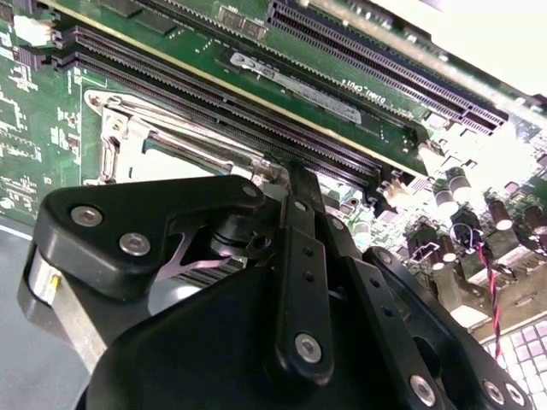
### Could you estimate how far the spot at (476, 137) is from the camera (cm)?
13.4 cm

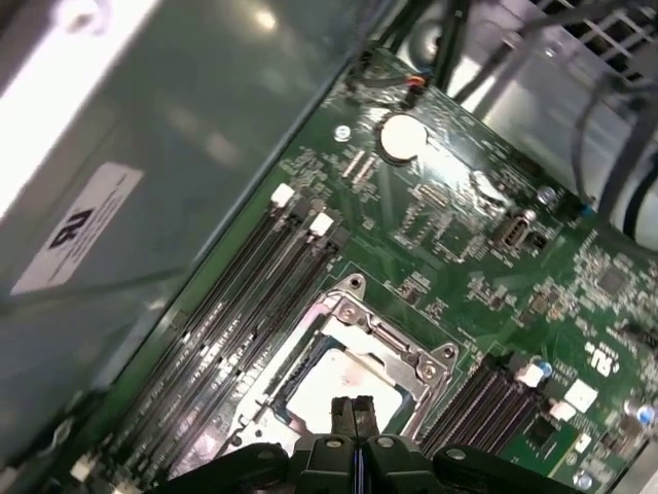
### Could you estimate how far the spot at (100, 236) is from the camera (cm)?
8.9 cm

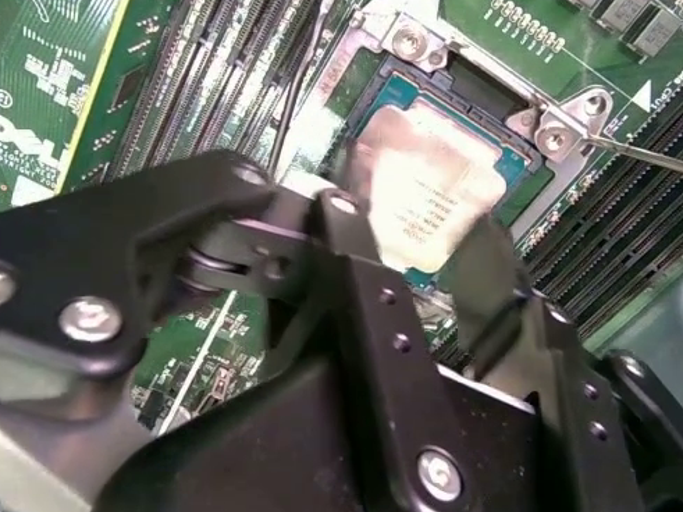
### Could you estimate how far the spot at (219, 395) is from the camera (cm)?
21.6 cm

